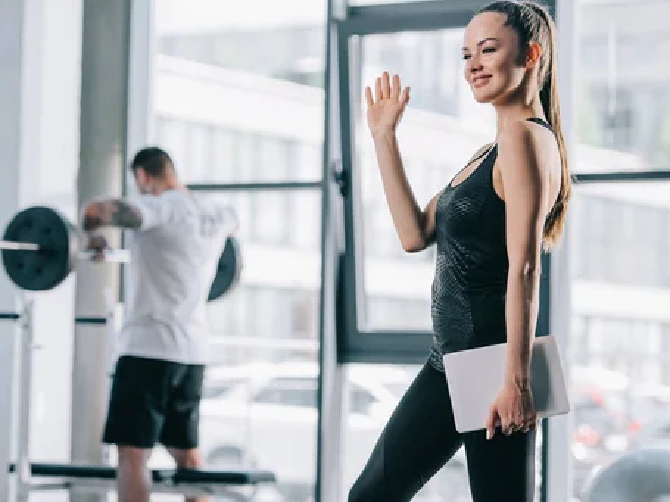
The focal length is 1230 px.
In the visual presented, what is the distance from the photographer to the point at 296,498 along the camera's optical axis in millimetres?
5349

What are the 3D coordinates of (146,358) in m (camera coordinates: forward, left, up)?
(3.71, 0.57, -0.32)

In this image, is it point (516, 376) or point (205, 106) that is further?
point (205, 106)

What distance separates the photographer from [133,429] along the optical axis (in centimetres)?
368

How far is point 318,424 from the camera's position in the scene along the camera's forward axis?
426 cm

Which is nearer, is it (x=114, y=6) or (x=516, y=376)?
(x=516, y=376)

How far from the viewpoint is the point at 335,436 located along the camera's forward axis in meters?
4.28

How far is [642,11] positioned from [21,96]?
2.20 metres

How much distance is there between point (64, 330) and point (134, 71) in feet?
3.38

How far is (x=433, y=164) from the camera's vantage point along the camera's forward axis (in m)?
4.19

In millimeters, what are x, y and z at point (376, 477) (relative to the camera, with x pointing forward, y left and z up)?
(1996, -67, -367)

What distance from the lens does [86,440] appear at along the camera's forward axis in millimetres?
4651

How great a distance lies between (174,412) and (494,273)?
2099mm

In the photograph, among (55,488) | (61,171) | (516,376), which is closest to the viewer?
(516,376)

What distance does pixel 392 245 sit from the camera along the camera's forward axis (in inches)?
169

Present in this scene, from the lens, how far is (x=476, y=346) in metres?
1.97

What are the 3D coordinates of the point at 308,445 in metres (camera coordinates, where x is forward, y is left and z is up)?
(5.27, 0.11, -0.83)

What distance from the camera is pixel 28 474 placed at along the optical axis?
3.84 meters

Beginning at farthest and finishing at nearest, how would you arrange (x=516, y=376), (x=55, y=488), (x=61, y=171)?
(x=61, y=171), (x=55, y=488), (x=516, y=376)

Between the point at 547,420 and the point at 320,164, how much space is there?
1210 mm

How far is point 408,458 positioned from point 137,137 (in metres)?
2.95

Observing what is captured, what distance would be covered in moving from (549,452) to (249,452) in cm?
162

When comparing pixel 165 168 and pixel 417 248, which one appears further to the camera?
pixel 165 168
